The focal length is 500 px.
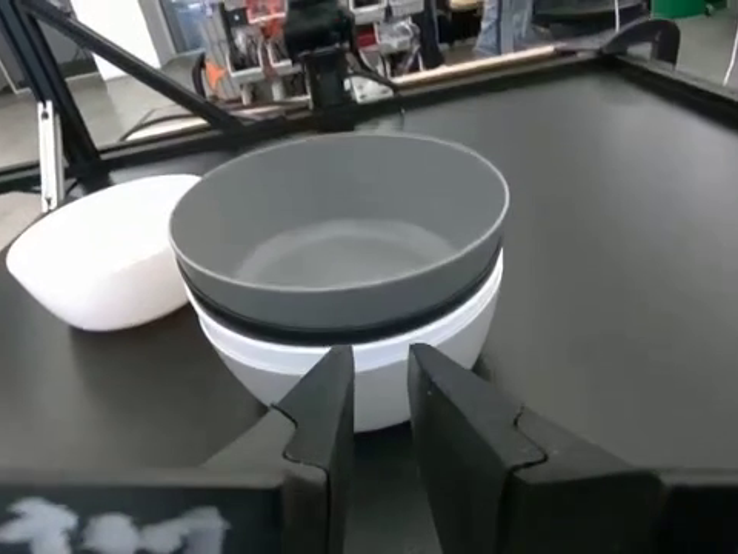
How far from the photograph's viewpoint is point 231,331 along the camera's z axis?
202 millimetres

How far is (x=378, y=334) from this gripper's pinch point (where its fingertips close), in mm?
73

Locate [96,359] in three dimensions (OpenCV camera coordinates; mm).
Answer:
(-181, 55, 319)

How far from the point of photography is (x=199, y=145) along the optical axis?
2.125ft

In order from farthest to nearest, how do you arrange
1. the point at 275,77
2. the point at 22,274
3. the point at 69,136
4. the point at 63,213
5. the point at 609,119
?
the point at 275,77, the point at 69,136, the point at 609,119, the point at 63,213, the point at 22,274

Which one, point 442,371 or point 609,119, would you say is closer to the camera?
point 442,371

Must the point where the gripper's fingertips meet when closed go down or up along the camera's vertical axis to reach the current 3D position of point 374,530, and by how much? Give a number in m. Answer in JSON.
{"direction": "down", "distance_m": 0.084}

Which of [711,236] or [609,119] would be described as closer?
[711,236]

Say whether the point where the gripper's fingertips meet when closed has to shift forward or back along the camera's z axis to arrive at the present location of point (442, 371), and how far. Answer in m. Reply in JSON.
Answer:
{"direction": "back", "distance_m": 0.018}

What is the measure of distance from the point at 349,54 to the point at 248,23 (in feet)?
5.215

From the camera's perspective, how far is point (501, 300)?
30.8cm

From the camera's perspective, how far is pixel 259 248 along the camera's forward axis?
0.285 meters

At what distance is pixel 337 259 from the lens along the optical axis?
0.290m

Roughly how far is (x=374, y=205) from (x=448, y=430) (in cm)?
23.0

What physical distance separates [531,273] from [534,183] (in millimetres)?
123

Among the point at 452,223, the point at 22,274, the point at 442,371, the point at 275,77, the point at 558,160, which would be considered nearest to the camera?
the point at 442,371

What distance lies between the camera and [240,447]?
62mm

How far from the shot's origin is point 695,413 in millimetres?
229

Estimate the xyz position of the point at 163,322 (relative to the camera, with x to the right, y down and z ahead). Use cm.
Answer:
(-14.4, 3.2, 34.1)

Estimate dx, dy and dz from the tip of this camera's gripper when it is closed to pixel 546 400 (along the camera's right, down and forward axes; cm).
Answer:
(8.2, 4.0, 13.5)

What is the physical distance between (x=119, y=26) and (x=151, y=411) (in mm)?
4801

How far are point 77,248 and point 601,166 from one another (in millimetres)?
430

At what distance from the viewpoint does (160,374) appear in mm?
299

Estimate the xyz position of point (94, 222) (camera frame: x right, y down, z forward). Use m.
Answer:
(-0.227, -0.045, 0.398)

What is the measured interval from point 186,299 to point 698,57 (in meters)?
3.116

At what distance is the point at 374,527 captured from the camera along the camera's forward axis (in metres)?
0.205

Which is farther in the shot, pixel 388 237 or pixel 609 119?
pixel 609 119
